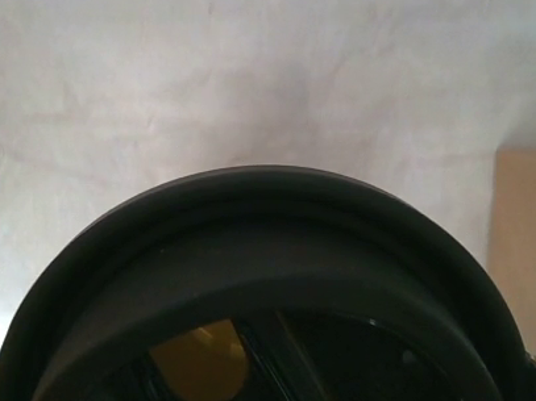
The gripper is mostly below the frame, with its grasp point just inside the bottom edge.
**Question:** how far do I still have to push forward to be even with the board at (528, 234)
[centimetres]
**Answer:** 8.4cm

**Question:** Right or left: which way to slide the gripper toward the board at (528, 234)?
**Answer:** Right

